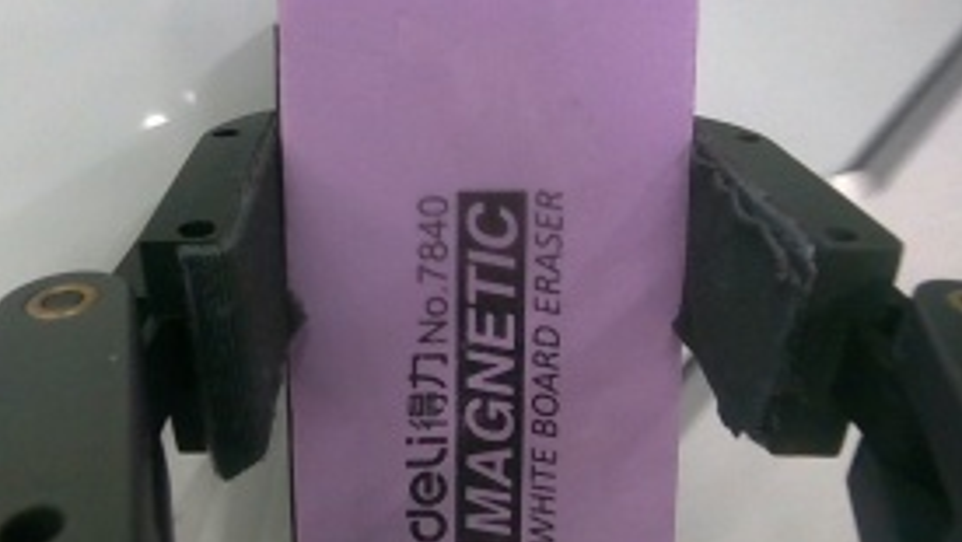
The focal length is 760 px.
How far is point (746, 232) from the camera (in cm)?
7.9
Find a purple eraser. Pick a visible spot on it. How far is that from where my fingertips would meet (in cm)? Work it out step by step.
Where the fingertips would meet: at (464, 212), depth ≈ 10.8 cm
Purple eraser: at (487, 36), depth ≈ 8.5 cm
Ahead = object depth - fingertip depth = 8.5 - 10.8 = -2.3 cm
Right of the fingertips ≈ 0.2 cm
Down from the fingertips ≈ -1.9 cm
Total distance = √(ahead² + right² + down²) = √((-2.3)² + 0.2² + (-1.9)²) = 3.0 cm
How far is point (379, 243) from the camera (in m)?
0.088
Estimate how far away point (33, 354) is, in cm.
6.5
